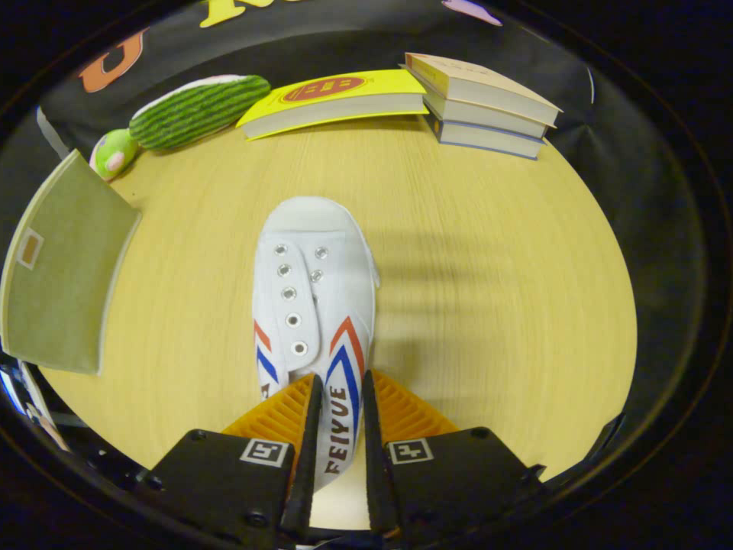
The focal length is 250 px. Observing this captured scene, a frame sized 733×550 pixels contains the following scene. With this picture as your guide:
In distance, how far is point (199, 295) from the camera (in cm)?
18.7

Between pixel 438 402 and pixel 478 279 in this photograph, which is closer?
pixel 438 402

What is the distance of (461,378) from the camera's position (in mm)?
156

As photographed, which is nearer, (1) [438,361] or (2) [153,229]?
(1) [438,361]

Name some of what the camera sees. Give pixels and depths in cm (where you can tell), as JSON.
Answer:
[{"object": "shoe", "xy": [311, 305], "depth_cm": 14.4}, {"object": "wooden table", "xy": [493, 305], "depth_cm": 18.4}, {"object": "yellow book", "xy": [337, 99], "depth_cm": 24.4}, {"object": "watermelon-striped plush toy", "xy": [197, 111]}]

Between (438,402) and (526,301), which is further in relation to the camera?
(526,301)

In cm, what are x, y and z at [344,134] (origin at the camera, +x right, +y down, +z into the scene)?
(-2.5, -23.3, 29.8)

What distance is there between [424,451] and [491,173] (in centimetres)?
33.2

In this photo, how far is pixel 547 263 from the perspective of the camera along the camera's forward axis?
0.20 metres

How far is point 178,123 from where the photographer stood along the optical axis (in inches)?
9.21

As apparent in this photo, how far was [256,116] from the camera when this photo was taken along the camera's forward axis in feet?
0.86

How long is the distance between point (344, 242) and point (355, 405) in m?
0.12

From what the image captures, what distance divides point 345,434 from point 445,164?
0.33 metres

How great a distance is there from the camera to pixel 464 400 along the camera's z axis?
148 mm

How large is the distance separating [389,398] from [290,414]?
0.169 feet

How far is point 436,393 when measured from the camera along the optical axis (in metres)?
0.15

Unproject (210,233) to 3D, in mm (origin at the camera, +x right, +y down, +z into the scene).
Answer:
(-163, -52, 218)

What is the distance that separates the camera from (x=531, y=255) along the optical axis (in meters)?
0.21
